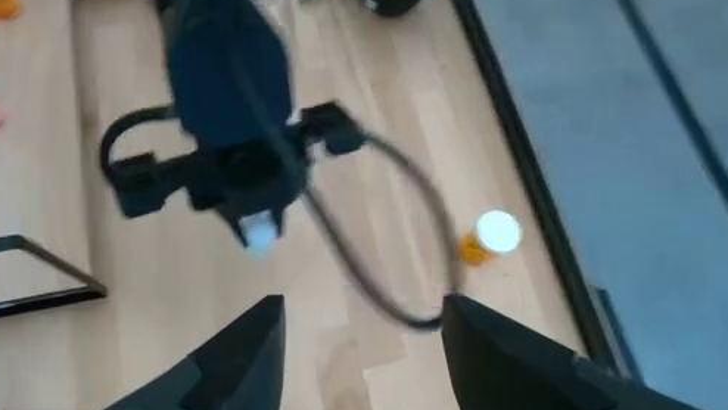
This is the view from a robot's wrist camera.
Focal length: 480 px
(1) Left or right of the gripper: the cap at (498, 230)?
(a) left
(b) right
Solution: b
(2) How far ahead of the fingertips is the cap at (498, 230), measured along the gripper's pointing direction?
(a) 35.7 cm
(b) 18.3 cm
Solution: a
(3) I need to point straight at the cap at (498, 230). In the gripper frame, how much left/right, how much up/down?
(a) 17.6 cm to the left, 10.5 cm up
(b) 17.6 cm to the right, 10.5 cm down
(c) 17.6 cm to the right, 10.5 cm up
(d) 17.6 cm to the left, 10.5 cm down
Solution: b
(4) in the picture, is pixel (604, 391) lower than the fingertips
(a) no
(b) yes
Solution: b
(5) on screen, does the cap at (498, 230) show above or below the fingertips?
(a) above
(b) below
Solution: a
